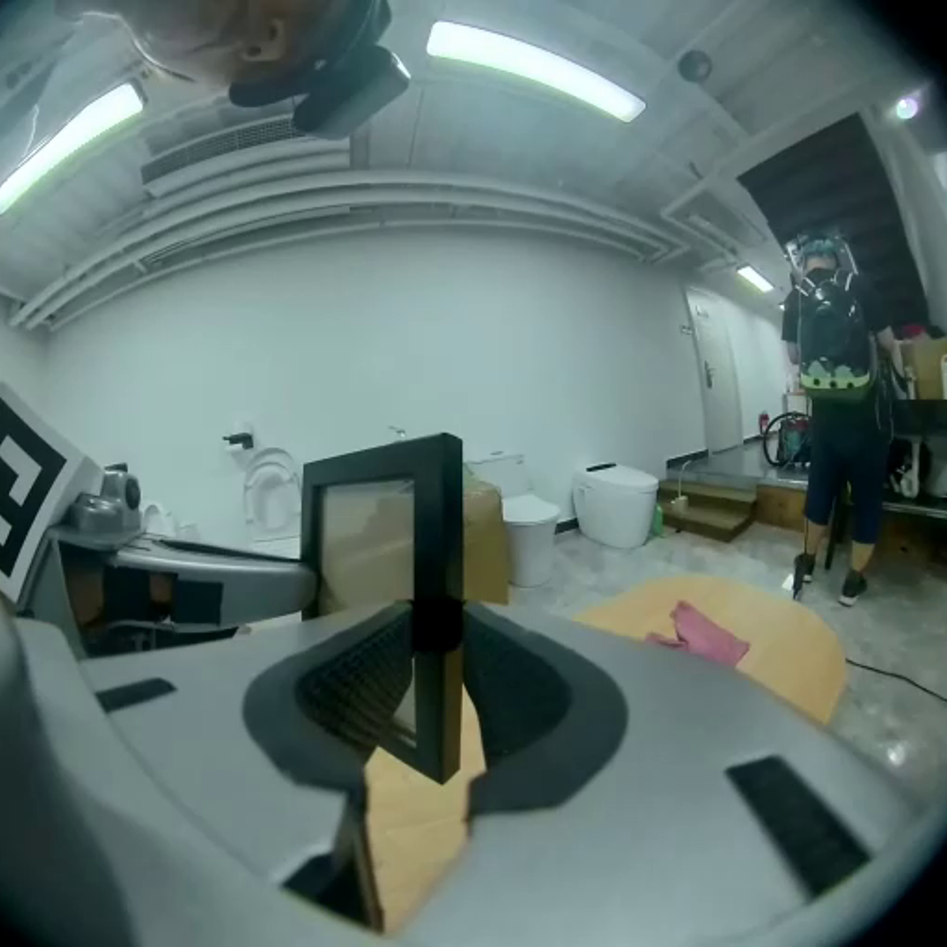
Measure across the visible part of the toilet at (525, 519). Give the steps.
Physical size ≈ 77.4 cm
Endpoints: (501, 451), (547, 578)
Apparent size = √((547 − 501)² + (578 − 451)²) = 135 px
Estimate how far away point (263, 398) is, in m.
1.538
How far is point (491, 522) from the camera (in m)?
1.044
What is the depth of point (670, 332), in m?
2.140
